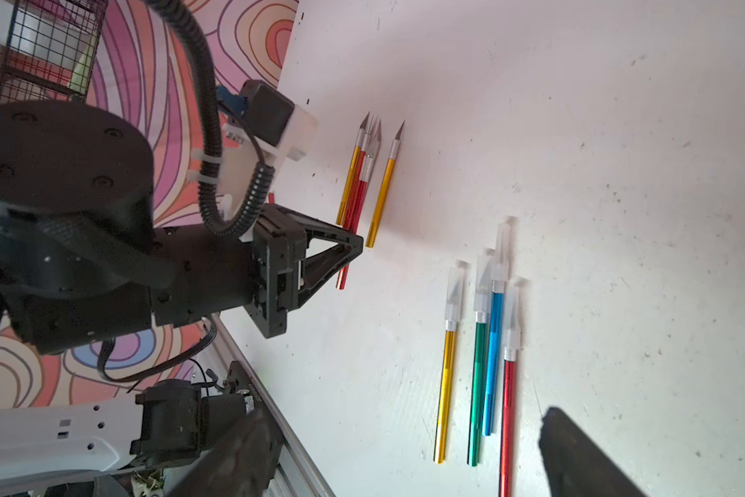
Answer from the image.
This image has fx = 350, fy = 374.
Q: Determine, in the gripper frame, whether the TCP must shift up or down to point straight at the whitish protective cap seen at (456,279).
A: down
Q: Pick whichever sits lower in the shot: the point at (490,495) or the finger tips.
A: the point at (490,495)
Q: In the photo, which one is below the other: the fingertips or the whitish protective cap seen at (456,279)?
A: the fingertips
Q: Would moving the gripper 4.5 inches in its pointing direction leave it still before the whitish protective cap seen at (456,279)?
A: yes
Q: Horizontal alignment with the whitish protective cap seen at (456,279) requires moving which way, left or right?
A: right
